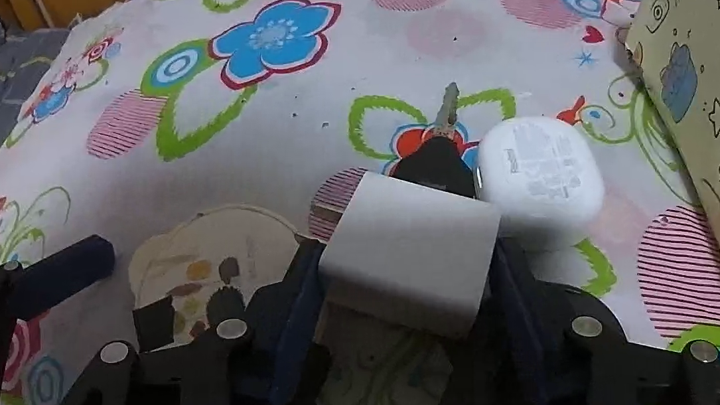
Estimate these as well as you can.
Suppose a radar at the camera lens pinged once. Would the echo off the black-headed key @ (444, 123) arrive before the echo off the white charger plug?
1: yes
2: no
2
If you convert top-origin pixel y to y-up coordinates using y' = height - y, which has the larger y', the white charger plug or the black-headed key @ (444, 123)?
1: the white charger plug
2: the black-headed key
2
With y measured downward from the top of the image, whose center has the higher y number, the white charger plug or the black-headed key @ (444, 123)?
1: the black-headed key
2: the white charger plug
2
